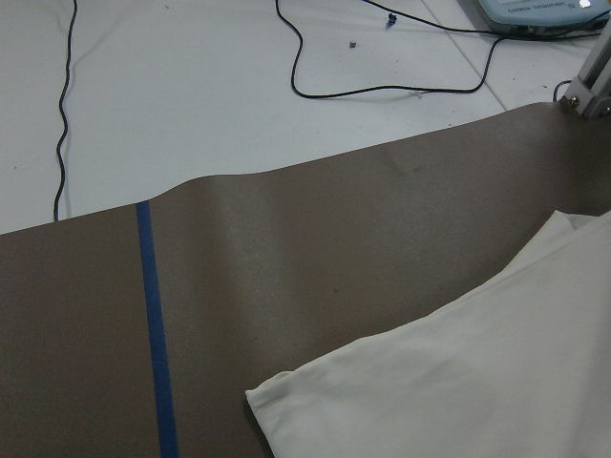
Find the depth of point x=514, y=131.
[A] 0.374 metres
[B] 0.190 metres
[A] 0.374 metres
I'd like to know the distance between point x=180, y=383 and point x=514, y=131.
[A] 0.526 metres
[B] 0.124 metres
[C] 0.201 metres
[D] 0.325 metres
[D] 0.325 metres
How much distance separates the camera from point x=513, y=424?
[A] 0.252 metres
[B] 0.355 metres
[A] 0.252 metres
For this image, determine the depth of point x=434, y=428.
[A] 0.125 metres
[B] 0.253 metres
[B] 0.253 metres
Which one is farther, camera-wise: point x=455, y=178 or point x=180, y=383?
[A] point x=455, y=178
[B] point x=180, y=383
[A] point x=455, y=178
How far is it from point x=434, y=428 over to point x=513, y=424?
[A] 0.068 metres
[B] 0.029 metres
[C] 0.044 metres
[C] 0.044 metres
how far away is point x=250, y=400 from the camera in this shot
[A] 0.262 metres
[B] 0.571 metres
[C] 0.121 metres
[A] 0.262 metres
